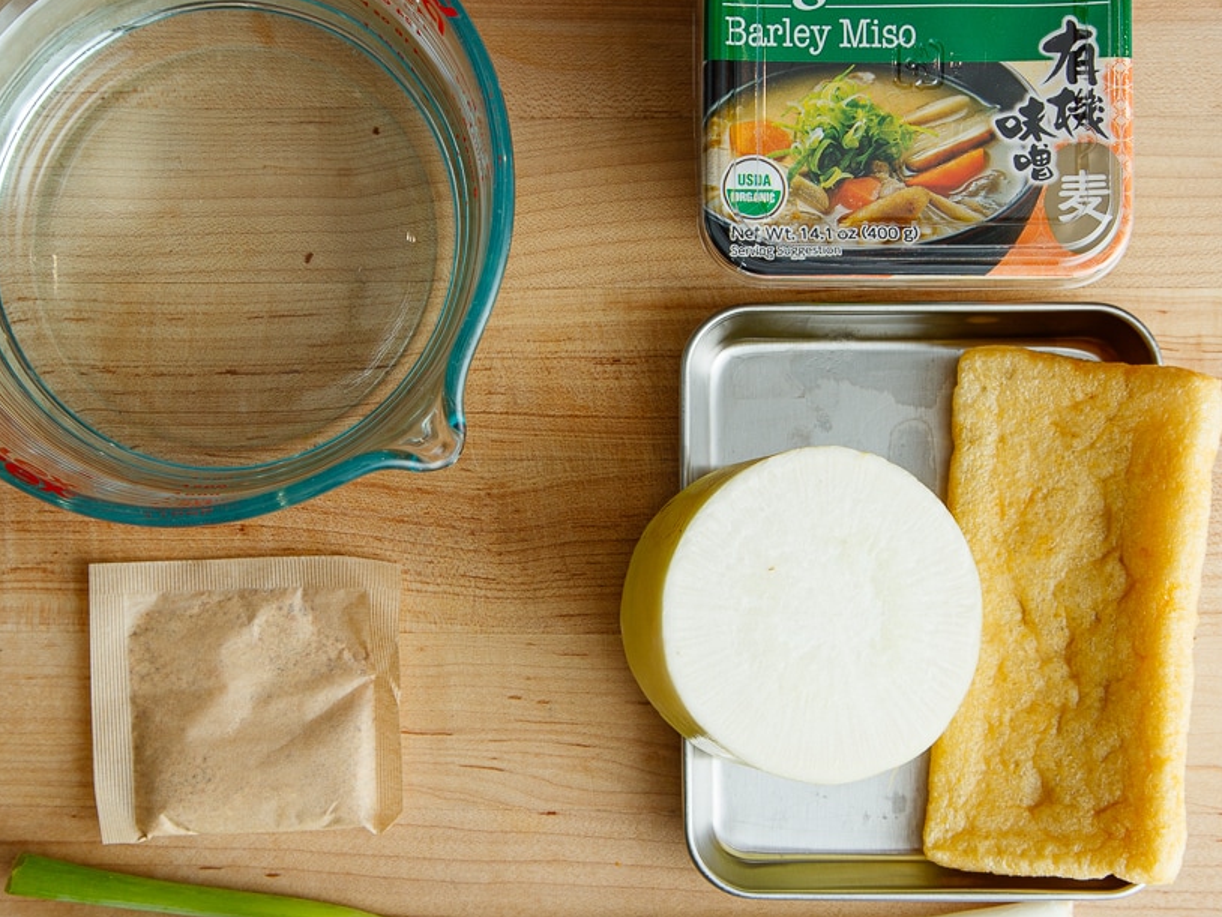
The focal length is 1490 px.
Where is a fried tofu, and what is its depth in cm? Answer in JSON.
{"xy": [1075, 614], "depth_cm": 39.5}
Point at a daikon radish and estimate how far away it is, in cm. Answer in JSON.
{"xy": [806, 616], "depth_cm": 36.8}
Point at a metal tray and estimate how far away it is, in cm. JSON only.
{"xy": [907, 428], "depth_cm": 40.6}
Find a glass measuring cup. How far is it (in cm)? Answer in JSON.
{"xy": [165, 183], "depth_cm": 39.8}
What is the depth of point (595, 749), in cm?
40.9
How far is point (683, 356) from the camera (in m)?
0.40
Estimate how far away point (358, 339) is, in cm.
39.7
